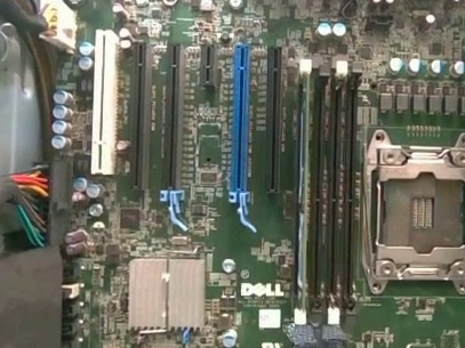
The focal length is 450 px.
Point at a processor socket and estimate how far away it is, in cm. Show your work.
Location: (417, 187)
Endpoints: (421, 146), (421, 280)
Size in pixels = 280 - 146 = 134 px
Real size ~ 8.4 cm
Depth = focal length * real size / size in pixels = 450 * 8.4 / 134 = 28.2 cm
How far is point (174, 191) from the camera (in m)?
0.273
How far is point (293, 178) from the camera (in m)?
0.285
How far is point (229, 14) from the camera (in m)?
0.285
